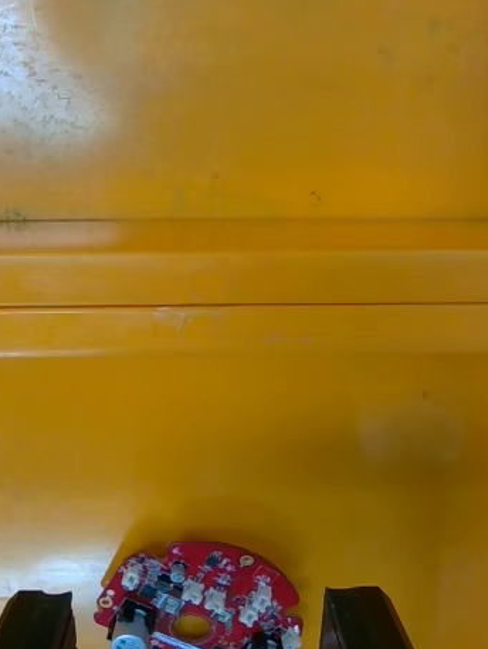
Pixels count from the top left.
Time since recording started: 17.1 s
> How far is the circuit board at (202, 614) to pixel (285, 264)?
roughly 6.9 in
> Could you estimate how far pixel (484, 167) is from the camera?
roughly 8.8 in
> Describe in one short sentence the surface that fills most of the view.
It is a shiny yellow-orange surface with scuff marks and straight lines running across it.
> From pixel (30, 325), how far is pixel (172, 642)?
roughly 7.2 in
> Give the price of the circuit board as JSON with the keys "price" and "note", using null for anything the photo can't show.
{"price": null, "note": "The price can't be told from the photo."}
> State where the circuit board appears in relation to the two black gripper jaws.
Between them
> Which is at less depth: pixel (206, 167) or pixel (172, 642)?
pixel (206, 167)
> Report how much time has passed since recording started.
17.1 s
